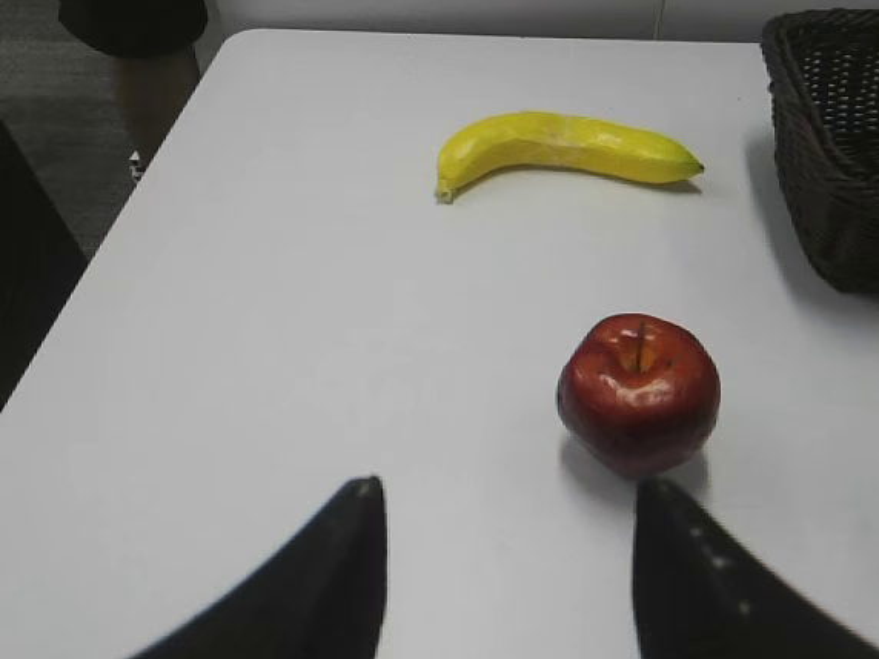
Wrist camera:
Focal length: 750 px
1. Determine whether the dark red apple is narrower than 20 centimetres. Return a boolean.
true
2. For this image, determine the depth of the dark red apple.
32.2 centimetres
